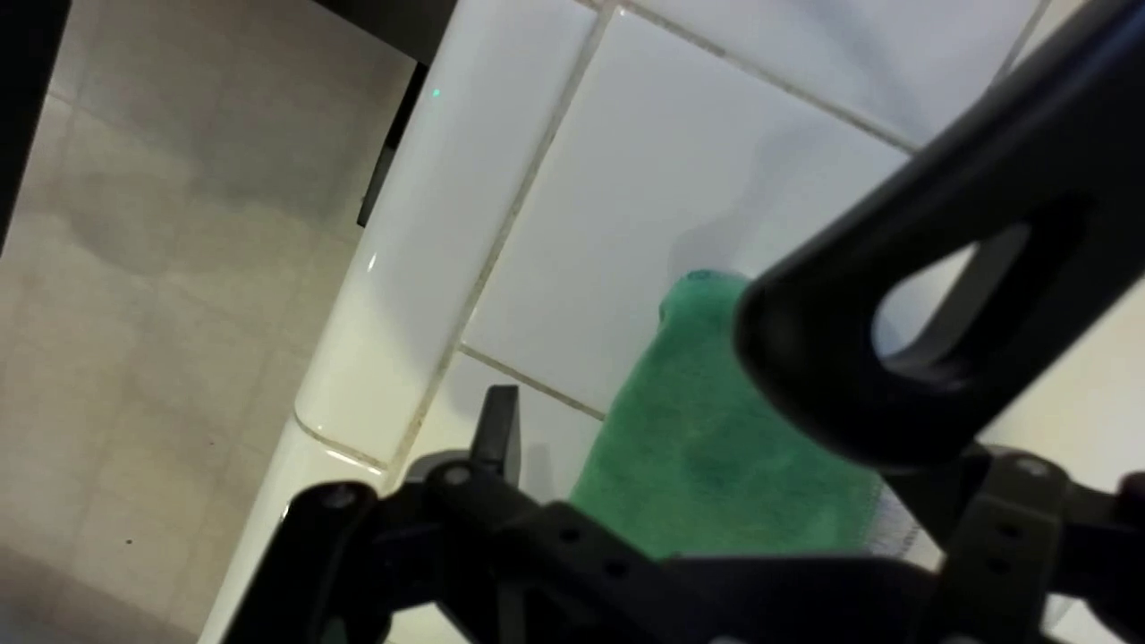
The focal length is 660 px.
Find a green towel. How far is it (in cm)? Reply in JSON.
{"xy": [705, 481], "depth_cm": 19.7}
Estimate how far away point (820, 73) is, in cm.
18.3
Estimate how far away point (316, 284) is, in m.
1.19
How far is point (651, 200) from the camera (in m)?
0.19
